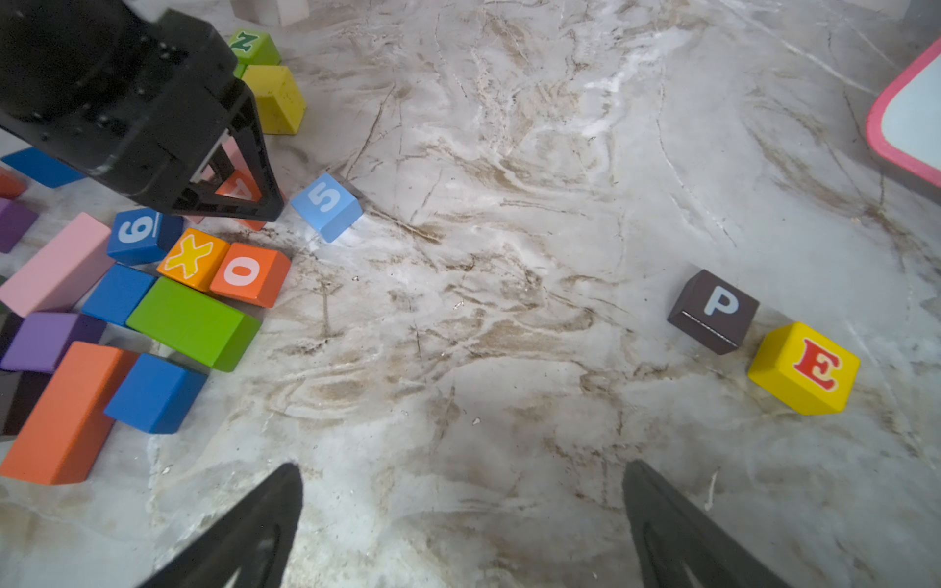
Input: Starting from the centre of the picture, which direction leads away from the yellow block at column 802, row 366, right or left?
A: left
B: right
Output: A
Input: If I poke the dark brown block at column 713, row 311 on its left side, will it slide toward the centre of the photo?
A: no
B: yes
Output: A
